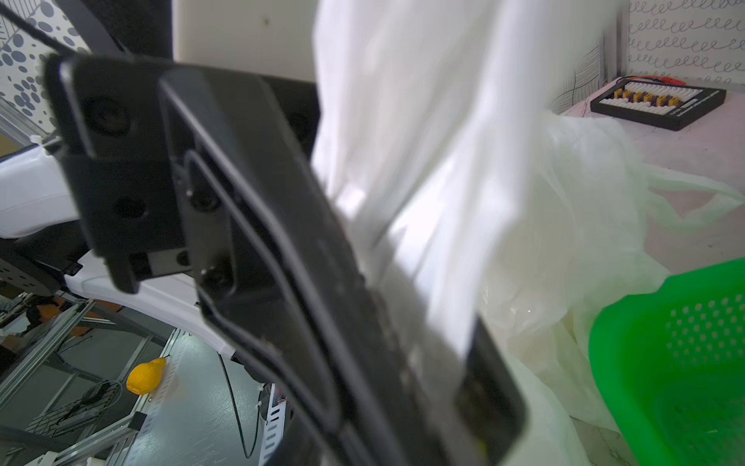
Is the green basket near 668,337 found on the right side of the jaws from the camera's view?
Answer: Yes.
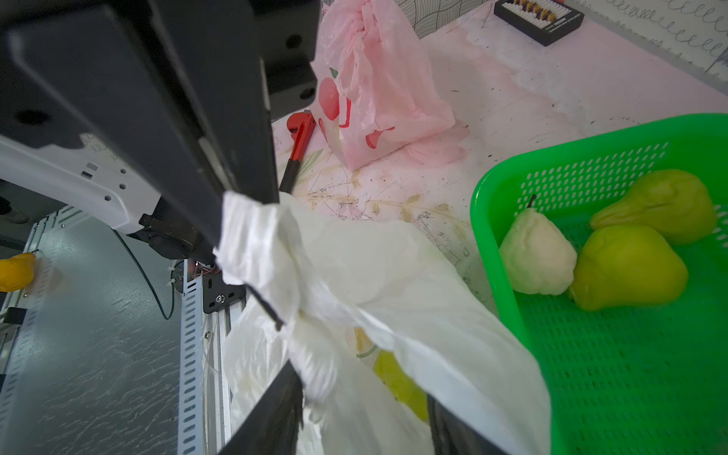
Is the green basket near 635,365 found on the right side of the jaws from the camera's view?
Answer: Yes.
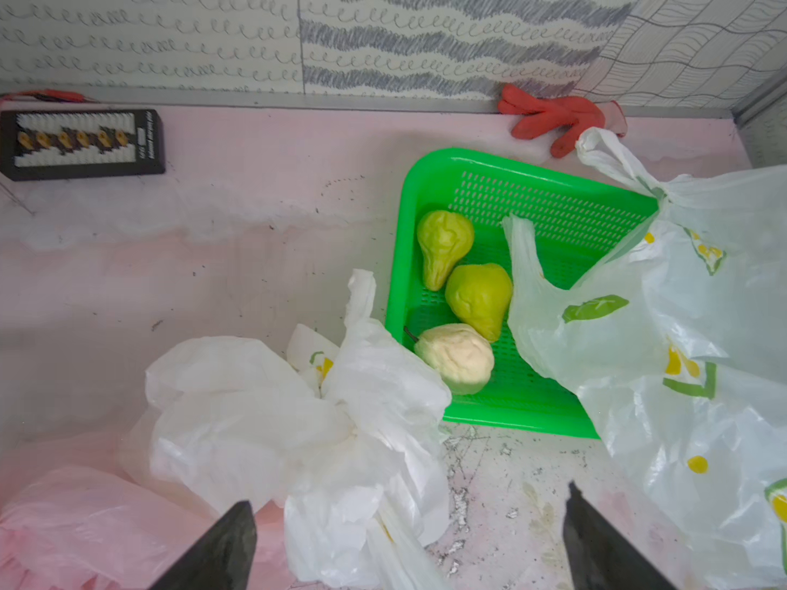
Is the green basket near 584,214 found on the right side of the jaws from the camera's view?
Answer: Yes.
